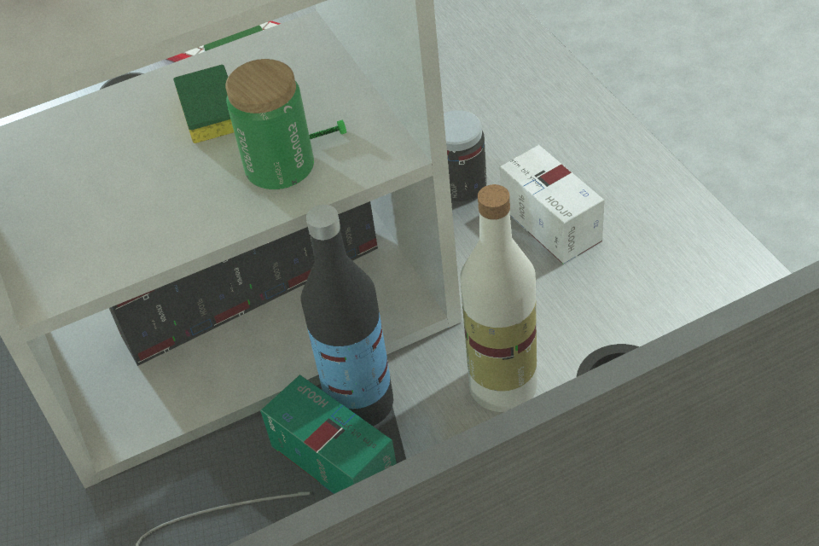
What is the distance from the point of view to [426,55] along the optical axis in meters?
1.12

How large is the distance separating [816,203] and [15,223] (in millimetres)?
1997

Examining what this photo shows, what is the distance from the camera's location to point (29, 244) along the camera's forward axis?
3.910ft

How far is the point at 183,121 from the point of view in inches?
50.92

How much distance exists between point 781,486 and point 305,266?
2.040ft

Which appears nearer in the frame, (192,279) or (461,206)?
(192,279)

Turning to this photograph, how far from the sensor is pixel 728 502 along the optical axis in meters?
1.02

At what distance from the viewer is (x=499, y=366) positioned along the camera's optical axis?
4.169ft

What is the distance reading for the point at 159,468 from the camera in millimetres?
1323

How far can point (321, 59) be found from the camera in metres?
1.34

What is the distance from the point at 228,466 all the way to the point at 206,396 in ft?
0.29

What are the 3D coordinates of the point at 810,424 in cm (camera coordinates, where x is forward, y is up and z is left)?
(98.8, -12.4, -32.7)

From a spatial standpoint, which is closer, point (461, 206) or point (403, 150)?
point (403, 150)

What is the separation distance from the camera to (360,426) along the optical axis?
1250 millimetres

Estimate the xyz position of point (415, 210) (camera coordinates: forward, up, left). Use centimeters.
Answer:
(134.5, 7.0, -0.7)

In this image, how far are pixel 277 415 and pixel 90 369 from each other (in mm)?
269

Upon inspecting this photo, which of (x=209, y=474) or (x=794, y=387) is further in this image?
(x=209, y=474)
